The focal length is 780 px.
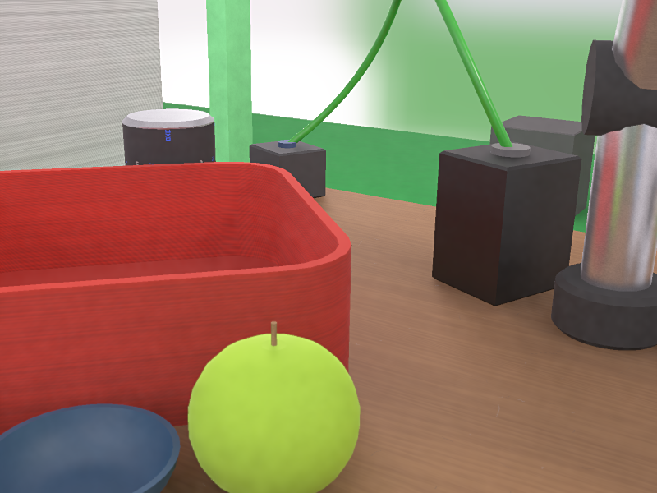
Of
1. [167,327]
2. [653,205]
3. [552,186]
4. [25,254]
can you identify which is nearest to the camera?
[167,327]

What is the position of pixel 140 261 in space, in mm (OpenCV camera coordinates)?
(-148, 12, 620)

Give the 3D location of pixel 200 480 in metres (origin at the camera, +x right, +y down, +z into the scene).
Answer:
(-0.058, 0.106, 0.356)

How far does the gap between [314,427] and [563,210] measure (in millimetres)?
324

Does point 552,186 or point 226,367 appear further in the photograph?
point 552,186

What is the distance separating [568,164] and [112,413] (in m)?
0.355

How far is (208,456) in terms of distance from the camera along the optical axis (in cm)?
31.8

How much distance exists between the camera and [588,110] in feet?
1.533

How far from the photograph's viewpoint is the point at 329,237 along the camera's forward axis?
454 mm

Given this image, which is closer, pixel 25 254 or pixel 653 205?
pixel 653 205

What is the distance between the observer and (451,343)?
49.4cm

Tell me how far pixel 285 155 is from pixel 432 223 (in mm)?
164

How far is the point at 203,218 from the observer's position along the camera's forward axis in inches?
24.46

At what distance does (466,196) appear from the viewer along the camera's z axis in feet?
1.824

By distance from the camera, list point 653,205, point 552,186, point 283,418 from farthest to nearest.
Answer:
point 552,186 > point 653,205 > point 283,418

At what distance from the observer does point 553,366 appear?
1.534 ft

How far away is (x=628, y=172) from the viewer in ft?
1.531

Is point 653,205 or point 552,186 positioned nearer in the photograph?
point 653,205

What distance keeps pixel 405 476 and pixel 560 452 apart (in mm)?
81

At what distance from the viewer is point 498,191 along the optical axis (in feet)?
1.736

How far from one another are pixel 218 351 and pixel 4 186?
0.908 ft

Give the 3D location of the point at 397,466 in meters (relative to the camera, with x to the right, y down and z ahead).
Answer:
(0.033, 0.103, 0.368)

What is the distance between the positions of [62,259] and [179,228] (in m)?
0.092
